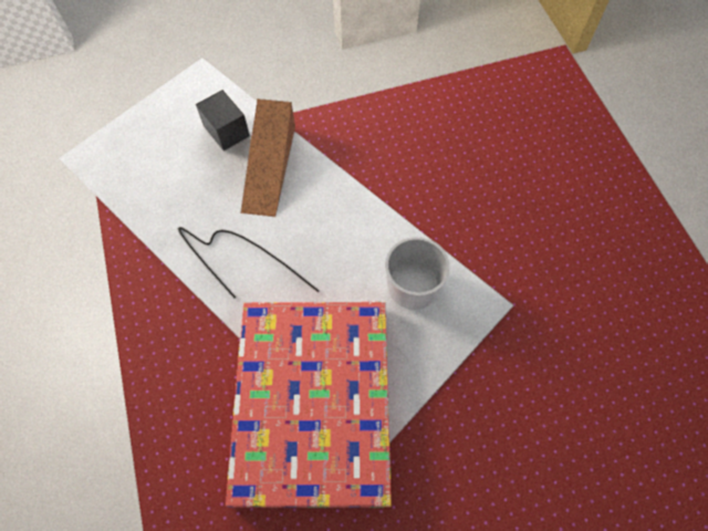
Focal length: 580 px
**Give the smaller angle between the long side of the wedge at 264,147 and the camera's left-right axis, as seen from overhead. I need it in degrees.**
approximately 83 deg

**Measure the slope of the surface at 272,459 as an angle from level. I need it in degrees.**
approximately 0 deg

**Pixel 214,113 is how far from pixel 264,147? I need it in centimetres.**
approximately 8.3 centimetres

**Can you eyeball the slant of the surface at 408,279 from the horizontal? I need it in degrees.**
approximately 0 deg

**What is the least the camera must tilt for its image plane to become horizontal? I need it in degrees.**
approximately 26 deg

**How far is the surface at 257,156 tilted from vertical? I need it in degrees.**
approximately 71 deg

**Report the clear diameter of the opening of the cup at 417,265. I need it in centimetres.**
approximately 6.7 centimetres

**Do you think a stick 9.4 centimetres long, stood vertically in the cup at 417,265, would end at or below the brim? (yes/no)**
no

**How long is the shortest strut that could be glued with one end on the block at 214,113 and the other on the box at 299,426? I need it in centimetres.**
approximately 23.9 centimetres

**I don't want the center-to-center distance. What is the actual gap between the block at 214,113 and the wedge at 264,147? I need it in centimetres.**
approximately 1.2 centimetres

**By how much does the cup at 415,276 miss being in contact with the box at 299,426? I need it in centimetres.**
approximately 1.3 centimetres

